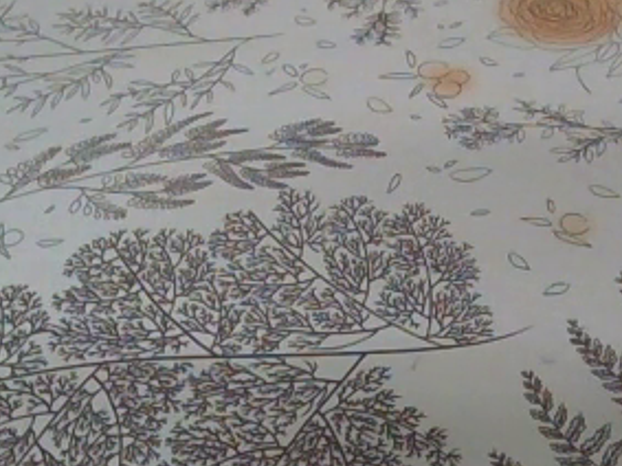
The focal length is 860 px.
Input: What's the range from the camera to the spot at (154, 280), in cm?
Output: 22.3
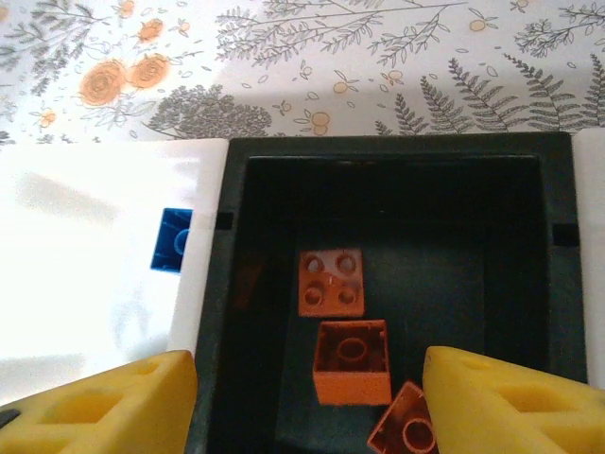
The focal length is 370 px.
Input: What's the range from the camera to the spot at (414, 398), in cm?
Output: 15.6
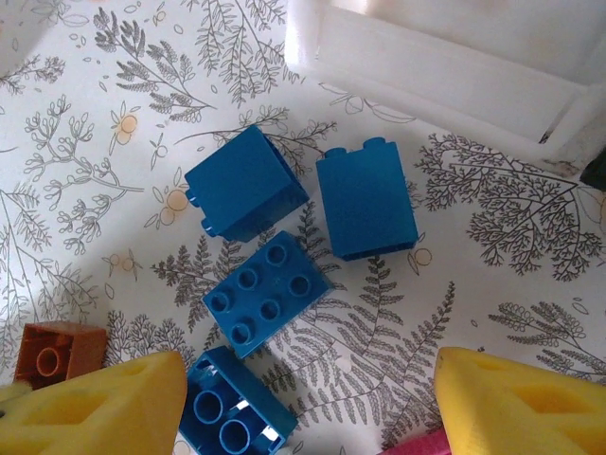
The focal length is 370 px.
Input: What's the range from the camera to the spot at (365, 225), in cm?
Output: 13.7
